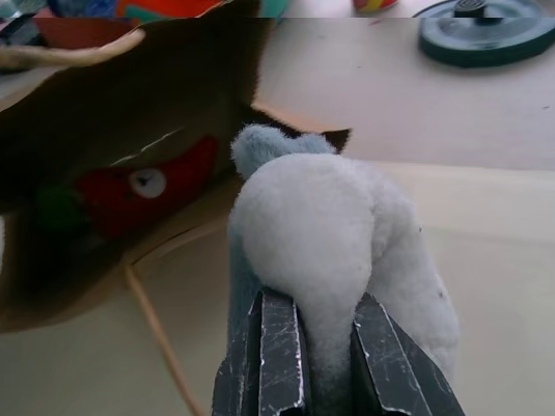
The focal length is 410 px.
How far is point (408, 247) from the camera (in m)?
0.104
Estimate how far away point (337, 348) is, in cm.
7.1
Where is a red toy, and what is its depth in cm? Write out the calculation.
Location: (126, 199)
Opposite edges: (84, 211), (212, 168)
Apparent size = √((212 - 84)² + (211 - 168)²) = 135 px
Physical size ≈ 8.8 cm
Distance from the camera = focal length · physical size / apparent size = 410 · 8.8 / 135 = 26.7 cm
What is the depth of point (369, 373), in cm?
6.2
